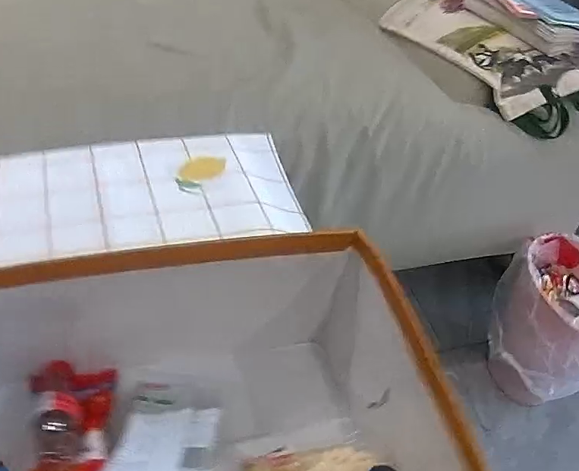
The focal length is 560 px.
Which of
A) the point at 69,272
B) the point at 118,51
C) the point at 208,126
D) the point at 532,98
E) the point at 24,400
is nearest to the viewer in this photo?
the point at 69,272

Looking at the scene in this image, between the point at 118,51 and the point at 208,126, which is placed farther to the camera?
the point at 118,51

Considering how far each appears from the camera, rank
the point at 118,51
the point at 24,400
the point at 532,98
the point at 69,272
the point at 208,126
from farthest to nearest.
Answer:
the point at 532,98
the point at 118,51
the point at 208,126
the point at 24,400
the point at 69,272

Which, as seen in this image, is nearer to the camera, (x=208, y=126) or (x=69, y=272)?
(x=69, y=272)

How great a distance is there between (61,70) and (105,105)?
112 millimetres

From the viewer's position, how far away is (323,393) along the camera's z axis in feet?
1.304

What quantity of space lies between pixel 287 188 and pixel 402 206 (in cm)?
26.9

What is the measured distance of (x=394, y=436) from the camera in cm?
33.0

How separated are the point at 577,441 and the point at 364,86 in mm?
728

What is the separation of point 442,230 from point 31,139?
596mm

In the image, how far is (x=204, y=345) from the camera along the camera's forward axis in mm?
389

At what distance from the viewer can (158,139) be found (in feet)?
2.029

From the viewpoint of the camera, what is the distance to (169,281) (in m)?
0.335

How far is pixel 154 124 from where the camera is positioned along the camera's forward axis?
633 mm

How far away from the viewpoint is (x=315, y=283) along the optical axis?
383mm

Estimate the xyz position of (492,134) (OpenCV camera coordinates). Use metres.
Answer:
(0.316, -0.162, 0.834)

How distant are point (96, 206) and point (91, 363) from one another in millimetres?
190

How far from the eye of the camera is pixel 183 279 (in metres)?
0.339

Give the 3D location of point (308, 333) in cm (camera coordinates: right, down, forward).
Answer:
(1.4, 7.2, 41.8)

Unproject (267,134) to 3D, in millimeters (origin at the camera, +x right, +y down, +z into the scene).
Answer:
(-23, -117, 654)

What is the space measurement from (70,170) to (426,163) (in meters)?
0.488

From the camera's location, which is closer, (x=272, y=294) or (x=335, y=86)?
(x=272, y=294)

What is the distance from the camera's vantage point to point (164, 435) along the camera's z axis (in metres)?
0.311
